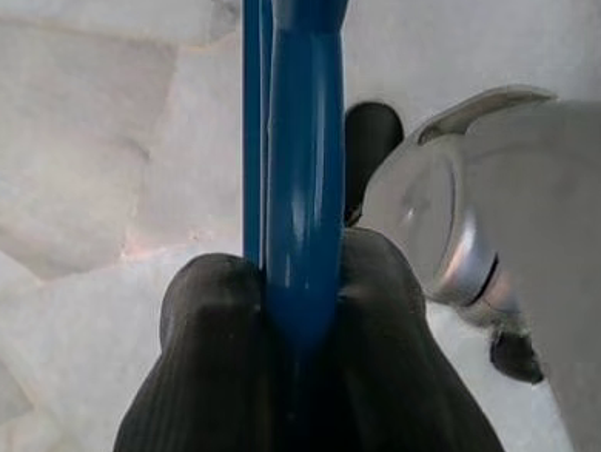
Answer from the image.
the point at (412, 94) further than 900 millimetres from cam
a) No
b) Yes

a

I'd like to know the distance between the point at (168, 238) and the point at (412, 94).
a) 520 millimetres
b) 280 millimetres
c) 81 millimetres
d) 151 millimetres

b

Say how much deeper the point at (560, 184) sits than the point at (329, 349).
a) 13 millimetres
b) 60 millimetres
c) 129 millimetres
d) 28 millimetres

c

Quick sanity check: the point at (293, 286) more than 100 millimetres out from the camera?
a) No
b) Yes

a

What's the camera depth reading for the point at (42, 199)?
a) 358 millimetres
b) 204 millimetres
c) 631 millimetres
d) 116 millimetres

c

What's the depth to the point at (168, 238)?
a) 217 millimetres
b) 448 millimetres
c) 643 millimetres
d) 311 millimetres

c

